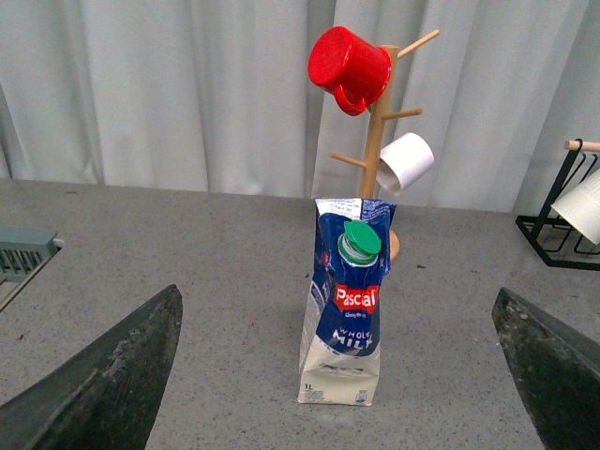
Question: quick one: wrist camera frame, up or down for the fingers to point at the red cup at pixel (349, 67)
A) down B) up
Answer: B)

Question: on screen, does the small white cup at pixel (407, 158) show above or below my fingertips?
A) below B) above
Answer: B)

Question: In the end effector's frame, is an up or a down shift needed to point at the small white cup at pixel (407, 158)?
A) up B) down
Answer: B)

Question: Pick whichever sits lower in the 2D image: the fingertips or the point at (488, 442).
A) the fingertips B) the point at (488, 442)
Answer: B)

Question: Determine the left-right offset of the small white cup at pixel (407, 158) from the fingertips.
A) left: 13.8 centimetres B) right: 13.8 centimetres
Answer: B)

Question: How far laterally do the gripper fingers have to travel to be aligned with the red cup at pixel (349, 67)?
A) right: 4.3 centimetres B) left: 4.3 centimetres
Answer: A)

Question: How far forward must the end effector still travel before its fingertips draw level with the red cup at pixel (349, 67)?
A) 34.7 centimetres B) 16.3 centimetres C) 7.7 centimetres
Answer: A)

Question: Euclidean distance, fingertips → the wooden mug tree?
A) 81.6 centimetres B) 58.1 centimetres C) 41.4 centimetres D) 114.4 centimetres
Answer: C)

